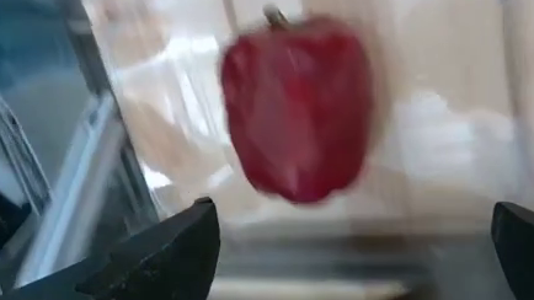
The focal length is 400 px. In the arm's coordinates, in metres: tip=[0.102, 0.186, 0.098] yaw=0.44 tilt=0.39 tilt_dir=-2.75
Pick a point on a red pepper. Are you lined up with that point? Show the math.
Red pepper: at (297, 74)
Where the gripper would land: (420, 126)
Offset right in the picture ≈ -0.037 m
Offset up in the picture ≈ 0.032 m
Picture right, in the arm's axes = (cos(yaw), sin(yaw)) = (cos(0.44), sin(0.44)) = (0.905, 0.426)
Picture up, in the arm's axes = (-sin(yaw), cos(yaw)) = (-0.426, 0.905)
Move = offset right × picture right + offset up × picture up = -0.037 × (0.905, 0.426) + 0.032 × (-0.426, 0.905) = (-0.047, 0.013) m
Target = tip + move = (0.102, 0.186) + (-0.047, 0.013) = (0.055, 0.199) m
Length of the move = √((-0.047)² + 0.013²) = 0.049 m
Lined up (within 0.02 m)? 0.049 ≥ 0.02, so no
